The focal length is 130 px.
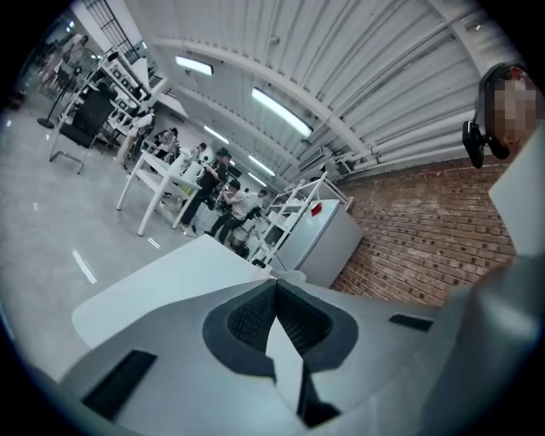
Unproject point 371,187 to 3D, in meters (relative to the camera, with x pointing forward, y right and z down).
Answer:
(1.656, 1.477, -0.428)

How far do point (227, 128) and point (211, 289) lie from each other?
5.05m

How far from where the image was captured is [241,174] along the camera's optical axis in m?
4.62

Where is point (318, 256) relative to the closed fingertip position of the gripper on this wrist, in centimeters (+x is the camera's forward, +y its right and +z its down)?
(105.0, 41.0, 33.7)

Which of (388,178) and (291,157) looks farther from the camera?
(291,157)

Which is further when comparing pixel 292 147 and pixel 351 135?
pixel 292 147

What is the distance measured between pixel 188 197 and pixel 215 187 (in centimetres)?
48.7

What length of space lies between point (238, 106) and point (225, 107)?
1.904 ft

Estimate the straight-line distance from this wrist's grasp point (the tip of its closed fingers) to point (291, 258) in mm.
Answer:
1210

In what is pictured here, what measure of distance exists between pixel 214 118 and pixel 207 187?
353.5 centimetres

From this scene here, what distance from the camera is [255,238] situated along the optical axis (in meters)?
2.59

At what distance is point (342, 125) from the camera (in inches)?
65.09

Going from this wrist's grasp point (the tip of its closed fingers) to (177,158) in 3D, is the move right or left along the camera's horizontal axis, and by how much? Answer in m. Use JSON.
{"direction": "left", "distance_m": 1.047}

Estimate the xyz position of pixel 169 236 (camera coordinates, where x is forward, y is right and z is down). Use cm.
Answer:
(152.6, -150.2, 29.2)

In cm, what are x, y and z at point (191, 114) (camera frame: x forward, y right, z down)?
(365.6, -319.1, -390.7)

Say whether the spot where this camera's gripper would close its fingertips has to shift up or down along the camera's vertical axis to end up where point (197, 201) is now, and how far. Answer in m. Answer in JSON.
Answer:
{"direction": "up", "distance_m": 0.298}

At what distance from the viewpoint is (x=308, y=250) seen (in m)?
1.14

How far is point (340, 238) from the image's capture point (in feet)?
3.94

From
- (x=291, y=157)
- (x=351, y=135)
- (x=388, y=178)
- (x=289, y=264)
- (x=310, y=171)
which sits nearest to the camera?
(x=289, y=264)

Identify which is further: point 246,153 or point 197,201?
point 246,153

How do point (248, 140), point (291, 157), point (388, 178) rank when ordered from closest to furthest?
point (388, 178) → point (291, 157) → point (248, 140)

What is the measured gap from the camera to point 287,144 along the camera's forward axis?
3174 mm

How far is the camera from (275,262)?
1460mm

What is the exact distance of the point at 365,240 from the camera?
1279 millimetres

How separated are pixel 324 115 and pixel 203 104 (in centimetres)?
389.6

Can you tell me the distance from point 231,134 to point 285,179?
8.548 feet

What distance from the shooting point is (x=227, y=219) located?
2.41 meters
